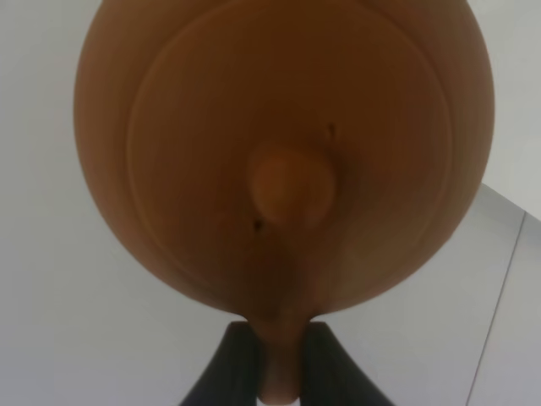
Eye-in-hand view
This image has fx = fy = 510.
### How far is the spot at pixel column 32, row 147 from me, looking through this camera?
Roughly 27.6 centimetres.

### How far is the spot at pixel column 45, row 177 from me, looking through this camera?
Roughly 28.0 centimetres.

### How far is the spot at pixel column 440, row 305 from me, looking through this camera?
Roughly 33.3 centimetres.

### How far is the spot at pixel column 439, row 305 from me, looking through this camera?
Roughly 33.3 centimetres.

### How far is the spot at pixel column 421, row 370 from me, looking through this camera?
Roughly 33.9 centimetres.

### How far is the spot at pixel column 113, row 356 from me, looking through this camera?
Roughly 31.6 centimetres.

